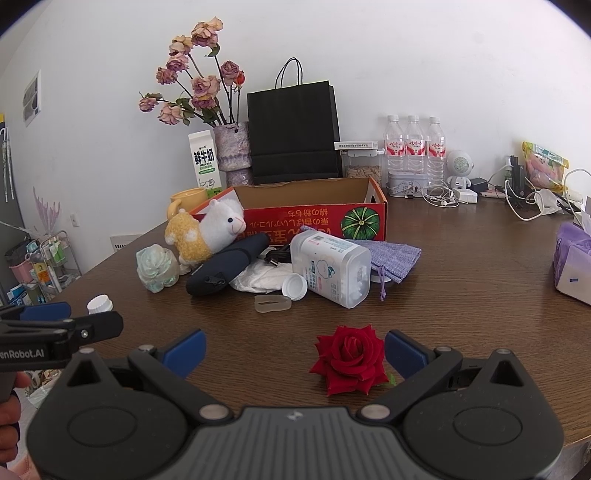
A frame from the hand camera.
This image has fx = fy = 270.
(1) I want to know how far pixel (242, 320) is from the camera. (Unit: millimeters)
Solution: 290 mm
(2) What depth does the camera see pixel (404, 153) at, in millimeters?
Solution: 701 mm
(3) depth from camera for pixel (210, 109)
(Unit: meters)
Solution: 0.702 m
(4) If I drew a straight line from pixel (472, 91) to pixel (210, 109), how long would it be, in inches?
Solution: 31.8 in
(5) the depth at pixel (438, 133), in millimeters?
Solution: 654 mm
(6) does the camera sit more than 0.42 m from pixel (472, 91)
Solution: yes
